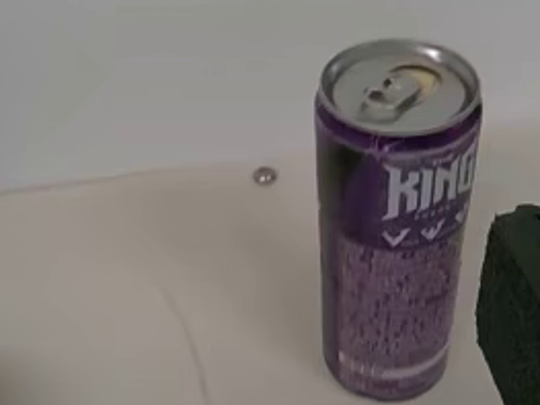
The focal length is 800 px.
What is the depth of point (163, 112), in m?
0.452
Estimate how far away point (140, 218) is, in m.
0.447
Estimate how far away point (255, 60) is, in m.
0.438
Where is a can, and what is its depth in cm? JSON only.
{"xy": [399, 105], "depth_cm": 26.7}
